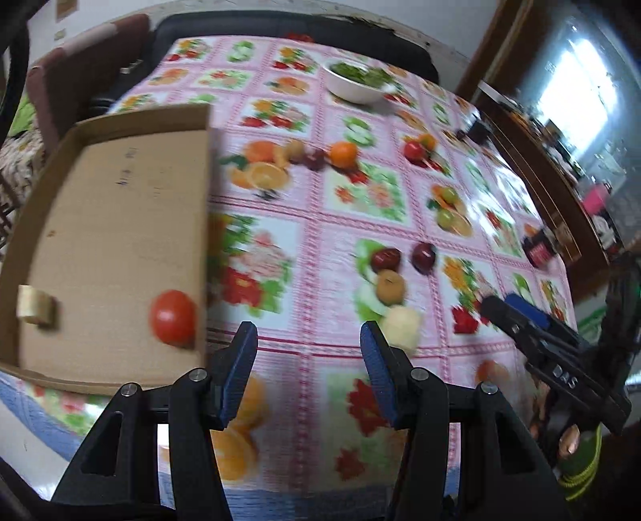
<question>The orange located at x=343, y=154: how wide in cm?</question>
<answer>3.4 cm.</answer>
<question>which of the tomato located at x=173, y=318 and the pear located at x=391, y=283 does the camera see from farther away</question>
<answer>The pear.</answer>
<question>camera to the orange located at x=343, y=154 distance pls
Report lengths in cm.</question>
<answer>24.9 cm.</answer>
